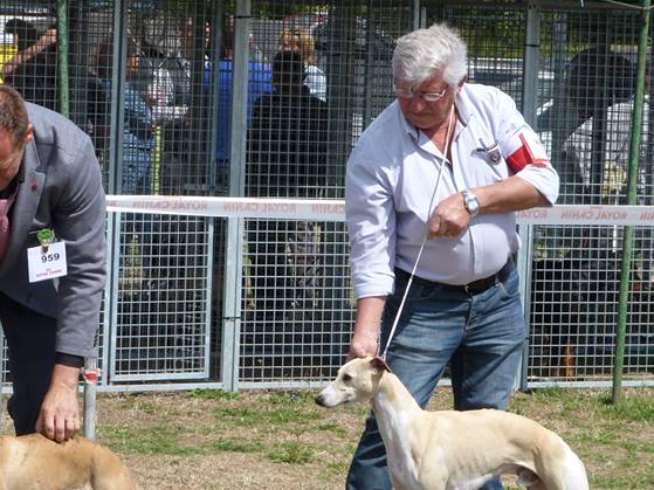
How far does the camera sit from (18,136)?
8769mm

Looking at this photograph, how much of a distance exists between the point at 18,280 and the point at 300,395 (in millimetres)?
10028

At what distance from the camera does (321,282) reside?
1989cm

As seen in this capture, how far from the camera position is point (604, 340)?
20.9 metres

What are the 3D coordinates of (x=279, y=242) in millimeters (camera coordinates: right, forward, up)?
(-308, 19643, 15)

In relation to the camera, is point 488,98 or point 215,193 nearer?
point 488,98

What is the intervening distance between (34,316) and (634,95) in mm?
10515

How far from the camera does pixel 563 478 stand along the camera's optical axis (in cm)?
1057

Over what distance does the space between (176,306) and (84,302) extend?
997 centimetres

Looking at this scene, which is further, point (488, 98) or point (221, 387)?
point (221, 387)

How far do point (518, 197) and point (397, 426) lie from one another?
2.88 ft

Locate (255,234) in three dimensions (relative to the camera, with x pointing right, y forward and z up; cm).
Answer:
(-46, 1963, 7)

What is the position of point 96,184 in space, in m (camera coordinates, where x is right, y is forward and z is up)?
(-0.72, 9.61, 0.19)

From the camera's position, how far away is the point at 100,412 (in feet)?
60.3

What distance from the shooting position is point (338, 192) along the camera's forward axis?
65.2 ft

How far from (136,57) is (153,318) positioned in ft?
5.46

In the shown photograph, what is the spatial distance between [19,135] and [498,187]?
213 centimetres

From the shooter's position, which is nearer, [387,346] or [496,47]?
[387,346]

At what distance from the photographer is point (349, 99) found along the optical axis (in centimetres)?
1964

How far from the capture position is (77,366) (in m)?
9.49

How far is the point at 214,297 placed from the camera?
1969cm
